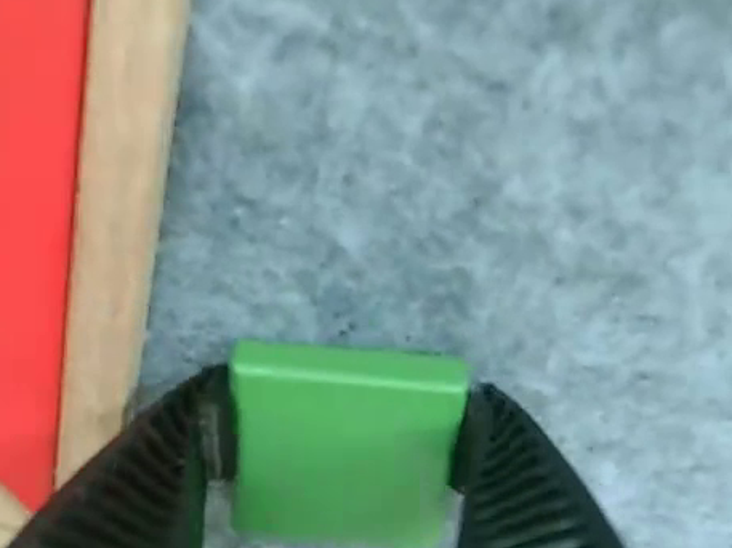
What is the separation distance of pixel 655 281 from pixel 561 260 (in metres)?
0.01

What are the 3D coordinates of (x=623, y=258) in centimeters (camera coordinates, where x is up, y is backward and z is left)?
(0.2, -10.8, -3.8)

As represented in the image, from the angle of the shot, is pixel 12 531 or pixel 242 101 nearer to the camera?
pixel 242 101

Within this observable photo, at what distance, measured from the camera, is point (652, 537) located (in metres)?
0.14

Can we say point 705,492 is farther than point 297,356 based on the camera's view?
Yes

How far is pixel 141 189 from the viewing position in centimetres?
9.2

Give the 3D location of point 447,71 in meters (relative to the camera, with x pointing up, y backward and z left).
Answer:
(0.027, -0.095, -0.011)

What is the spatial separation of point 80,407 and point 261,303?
0.03 meters

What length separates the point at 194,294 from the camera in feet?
0.36

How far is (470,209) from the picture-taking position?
0.10 m

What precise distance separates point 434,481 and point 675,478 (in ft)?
0.15

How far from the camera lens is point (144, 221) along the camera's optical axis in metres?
0.09

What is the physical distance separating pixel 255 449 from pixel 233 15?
0.06 meters

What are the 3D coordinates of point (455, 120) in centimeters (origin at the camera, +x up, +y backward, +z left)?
(2.1, -9.8, -1.2)

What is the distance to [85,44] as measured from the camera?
0.08 m

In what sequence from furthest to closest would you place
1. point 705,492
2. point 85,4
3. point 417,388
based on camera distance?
point 705,492 → point 417,388 → point 85,4

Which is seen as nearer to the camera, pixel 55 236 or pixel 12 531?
pixel 55 236

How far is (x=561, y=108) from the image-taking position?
0.320 ft

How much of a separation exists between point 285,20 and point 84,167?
0.03 meters

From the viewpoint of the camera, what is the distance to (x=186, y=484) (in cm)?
9.4

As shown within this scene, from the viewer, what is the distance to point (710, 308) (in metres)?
0.11

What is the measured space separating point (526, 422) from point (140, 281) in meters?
0.06

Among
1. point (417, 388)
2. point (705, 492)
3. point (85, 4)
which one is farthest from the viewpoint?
point (705, 492)
